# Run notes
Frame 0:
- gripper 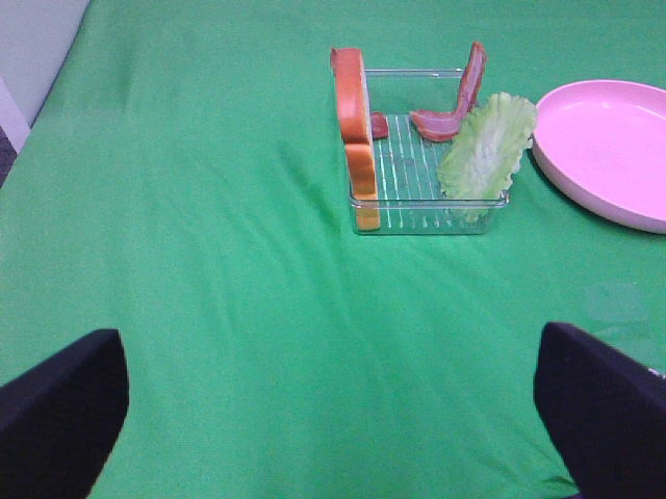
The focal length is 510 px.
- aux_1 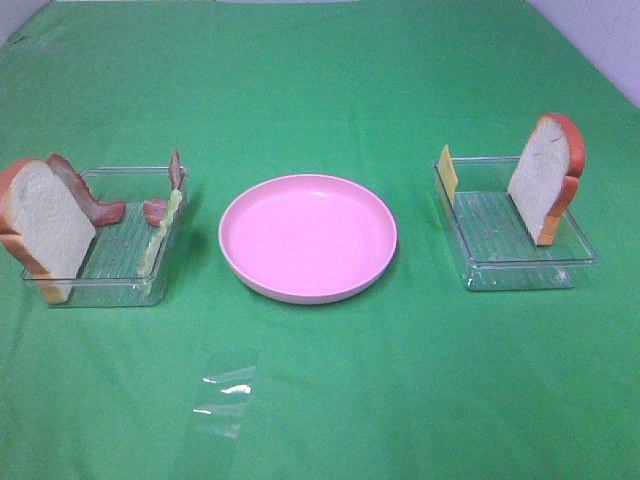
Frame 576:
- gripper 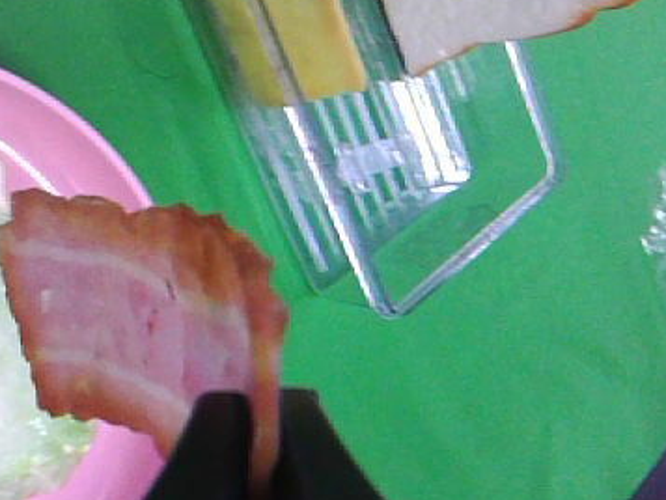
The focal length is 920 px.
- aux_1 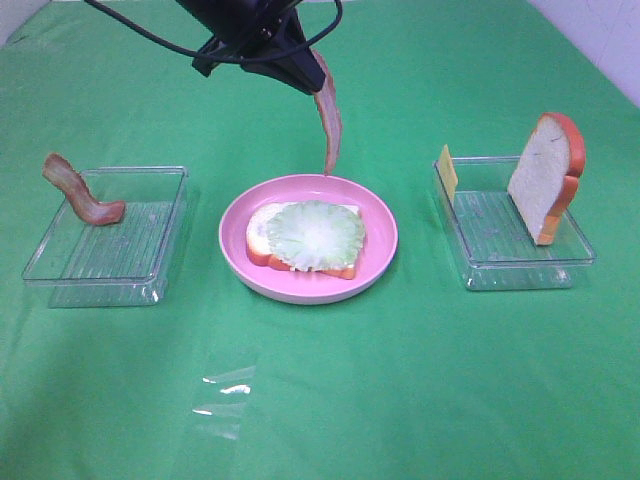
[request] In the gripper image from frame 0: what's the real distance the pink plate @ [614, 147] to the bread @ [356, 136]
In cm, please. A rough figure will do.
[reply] 31 centimeters
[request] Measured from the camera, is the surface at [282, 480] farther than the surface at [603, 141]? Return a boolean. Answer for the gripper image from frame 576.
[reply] false
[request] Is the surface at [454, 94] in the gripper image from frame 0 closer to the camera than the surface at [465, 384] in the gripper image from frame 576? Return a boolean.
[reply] false
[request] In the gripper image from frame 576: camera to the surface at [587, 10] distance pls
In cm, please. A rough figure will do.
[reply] 38 centimeters
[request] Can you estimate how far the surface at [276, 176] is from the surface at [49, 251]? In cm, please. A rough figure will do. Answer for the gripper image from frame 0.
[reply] 21 centimeters
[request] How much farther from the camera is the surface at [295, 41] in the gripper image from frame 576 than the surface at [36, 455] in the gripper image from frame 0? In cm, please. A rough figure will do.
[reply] 24 centimeters
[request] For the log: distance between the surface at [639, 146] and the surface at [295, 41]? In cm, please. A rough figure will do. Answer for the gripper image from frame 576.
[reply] 33 centimeters
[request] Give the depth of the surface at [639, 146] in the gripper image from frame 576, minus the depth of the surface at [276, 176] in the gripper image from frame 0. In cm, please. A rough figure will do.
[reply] 9 centimeters
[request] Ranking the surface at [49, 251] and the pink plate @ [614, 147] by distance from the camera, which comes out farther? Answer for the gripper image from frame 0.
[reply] the pink plate @ [614, 147]
